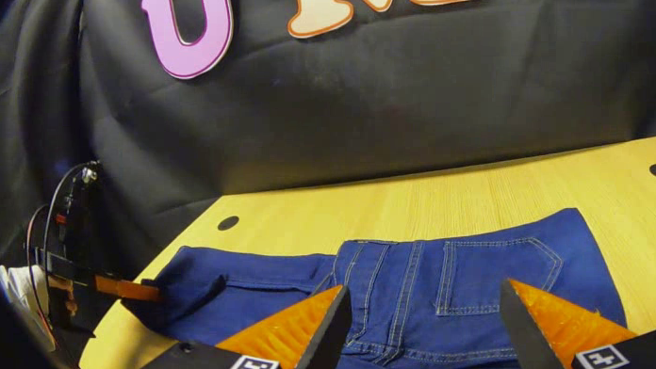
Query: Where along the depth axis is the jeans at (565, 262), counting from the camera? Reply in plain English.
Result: Looks like 8.4 inches.
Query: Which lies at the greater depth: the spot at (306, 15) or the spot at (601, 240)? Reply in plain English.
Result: My answer is the spot at (306, 15).
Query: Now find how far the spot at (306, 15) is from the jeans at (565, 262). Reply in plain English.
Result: roughly 22.5 inches
